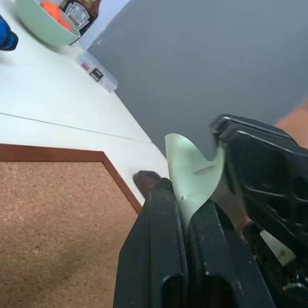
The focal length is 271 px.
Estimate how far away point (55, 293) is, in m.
0.169
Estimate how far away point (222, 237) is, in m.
0.065
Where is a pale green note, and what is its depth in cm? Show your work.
Position in the image: (192, 168)
Opposite edges: (173, 185), (219, 180)
Apparent size = √((219 − 173)² + (185 − 180)²) = 46 px
Actual size ≈ 1.5 cm
Distance from the camera = focal length × actual size ÷ apparent size = 271 × 1.5 ÷ 46 = 8.8 cm
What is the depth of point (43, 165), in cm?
24.8
